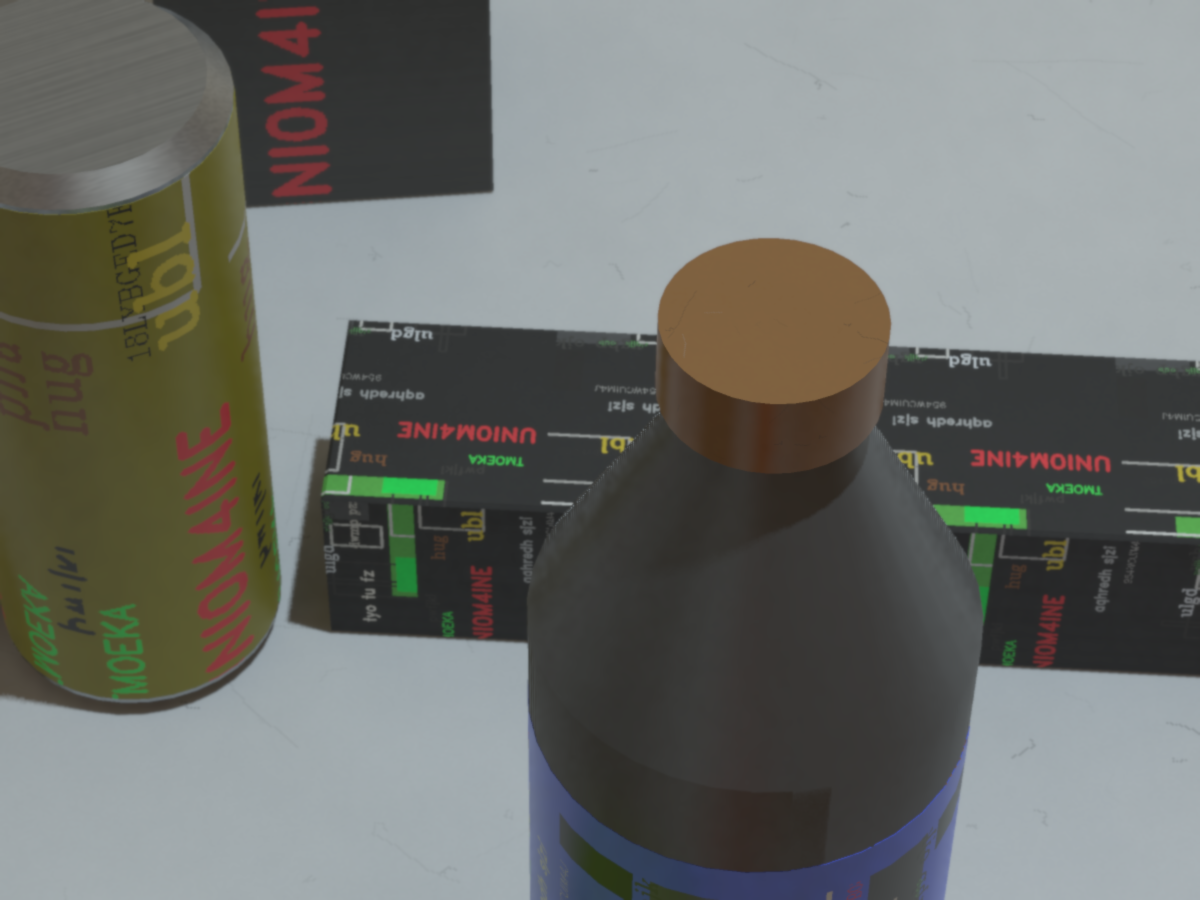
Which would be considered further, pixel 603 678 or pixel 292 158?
pixel 292 158

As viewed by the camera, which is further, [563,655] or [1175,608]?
[1175,608]

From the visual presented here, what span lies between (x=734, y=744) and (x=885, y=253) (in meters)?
0.278

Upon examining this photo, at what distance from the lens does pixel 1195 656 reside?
62.4cm

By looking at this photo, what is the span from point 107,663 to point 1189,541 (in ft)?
0.652

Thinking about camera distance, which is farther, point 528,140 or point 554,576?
point 528,140

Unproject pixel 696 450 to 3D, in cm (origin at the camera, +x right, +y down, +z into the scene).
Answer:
(1.2, 0.0, 42.7)

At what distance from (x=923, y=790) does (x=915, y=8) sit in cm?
33.4

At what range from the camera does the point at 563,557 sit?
460mm

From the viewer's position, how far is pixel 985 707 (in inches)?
24.55

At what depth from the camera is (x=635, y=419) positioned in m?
0.619

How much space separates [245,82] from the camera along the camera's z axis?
0.687 m

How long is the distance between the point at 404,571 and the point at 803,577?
19.4 centimetres

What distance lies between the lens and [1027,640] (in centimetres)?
62.3

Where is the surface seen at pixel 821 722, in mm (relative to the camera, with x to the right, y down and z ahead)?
(30, 36, 444)

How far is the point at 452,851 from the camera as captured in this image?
1.969ft

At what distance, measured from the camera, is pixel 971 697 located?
0.467 meters
